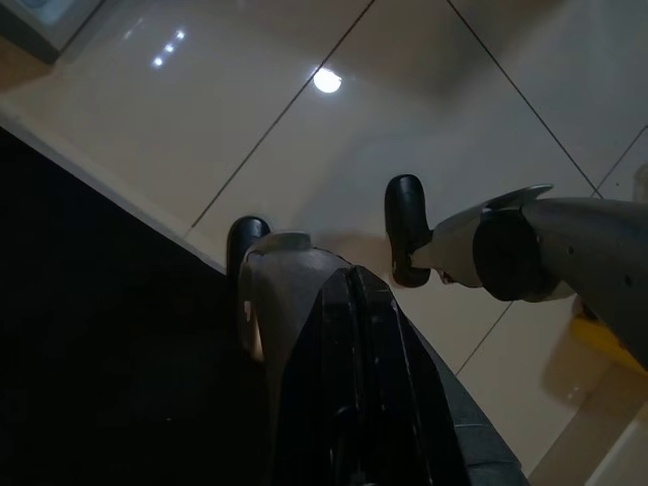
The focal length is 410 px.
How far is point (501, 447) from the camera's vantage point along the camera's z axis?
13.1cm

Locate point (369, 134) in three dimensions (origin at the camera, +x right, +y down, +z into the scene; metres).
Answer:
(0.072, -0.176, 0.655)

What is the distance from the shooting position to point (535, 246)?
30.7 cm

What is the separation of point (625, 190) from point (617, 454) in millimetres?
560

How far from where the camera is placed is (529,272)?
316 millimetres

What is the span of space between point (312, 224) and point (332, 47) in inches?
10.78

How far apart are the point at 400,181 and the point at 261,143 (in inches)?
9.29

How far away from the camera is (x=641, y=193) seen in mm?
857

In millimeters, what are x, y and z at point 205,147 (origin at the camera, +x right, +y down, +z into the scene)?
(-175, -139, 589)

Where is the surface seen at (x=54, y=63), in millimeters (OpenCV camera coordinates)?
(-351, -232, 516)

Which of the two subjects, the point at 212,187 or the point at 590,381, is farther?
the point at 590,381

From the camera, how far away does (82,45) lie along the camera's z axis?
0.524 metres

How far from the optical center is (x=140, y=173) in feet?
1.870

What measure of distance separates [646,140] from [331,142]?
0.719 meters

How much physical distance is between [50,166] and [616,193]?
3.422ft

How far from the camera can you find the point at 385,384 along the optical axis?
0.070 meters

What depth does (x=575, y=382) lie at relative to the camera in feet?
3.056

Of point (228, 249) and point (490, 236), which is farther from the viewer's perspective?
point (228, 249)

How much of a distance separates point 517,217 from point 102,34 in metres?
0.558

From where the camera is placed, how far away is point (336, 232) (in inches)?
26.18

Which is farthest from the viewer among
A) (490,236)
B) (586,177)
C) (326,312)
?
(586,177)

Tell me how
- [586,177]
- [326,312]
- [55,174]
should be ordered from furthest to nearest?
[586,177] → [55,174] → [326,312]

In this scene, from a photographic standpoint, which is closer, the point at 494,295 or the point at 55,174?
the point at 494,295
